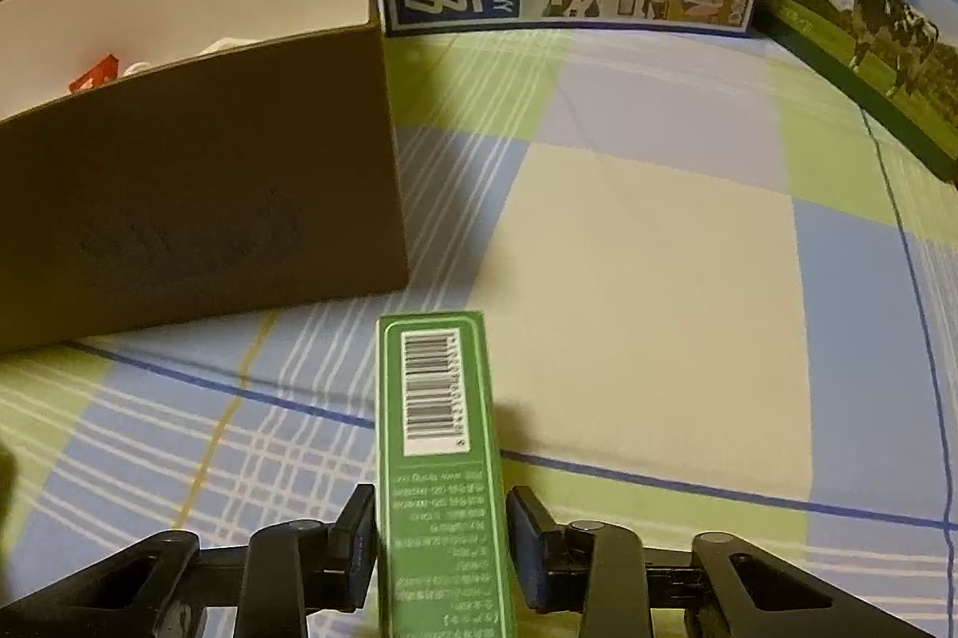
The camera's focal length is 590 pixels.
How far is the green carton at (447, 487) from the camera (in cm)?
12.7
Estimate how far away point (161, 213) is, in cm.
18.5
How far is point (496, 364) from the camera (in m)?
0.22
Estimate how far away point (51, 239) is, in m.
0.18
